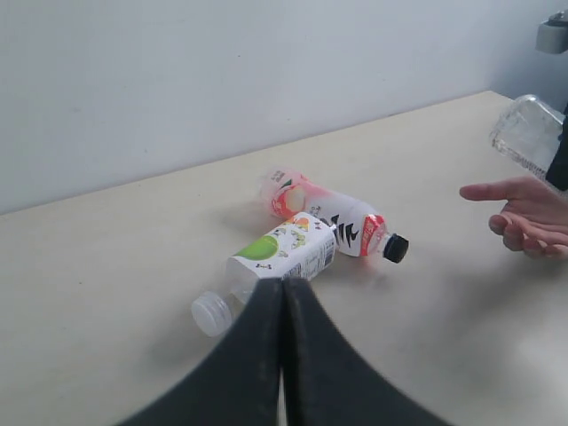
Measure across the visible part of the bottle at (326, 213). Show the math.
True size ≈ 20.4 cm
Endpoints: (260, 181), (405, 253)
Size in pixels = √((405 − 260)² + (253 − 181)²) = 162 px
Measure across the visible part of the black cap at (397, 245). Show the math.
True size ≈ 2.9 cm
Endpoints: (390, 260), (401, 237)
Size in pixels = √((401 − 390)² + (260 − 237)²) = 25 px
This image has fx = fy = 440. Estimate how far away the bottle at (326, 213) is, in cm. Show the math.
Depth = focal length × true size ÷ size in pixels = 440 × 20.4 ÷ 162 = 55.4 cm
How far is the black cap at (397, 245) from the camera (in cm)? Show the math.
Depth = focal length × true size ÷ size in pixels = 440 × 2.9 ÷ 25 = 51.0 cm
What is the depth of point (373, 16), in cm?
71.9
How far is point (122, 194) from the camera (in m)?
0.626
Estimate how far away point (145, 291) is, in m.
0.482
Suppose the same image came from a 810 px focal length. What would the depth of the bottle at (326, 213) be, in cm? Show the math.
Depth = focal length × true size ÷ size in pixels = 810 × 20.4 ÷ 162 = 102.0 cm
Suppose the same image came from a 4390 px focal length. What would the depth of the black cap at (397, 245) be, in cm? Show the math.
Depth = focal length × true size ÷ size in pixels = 4390 × 2.9 ÷ 25 = 509.2 cm
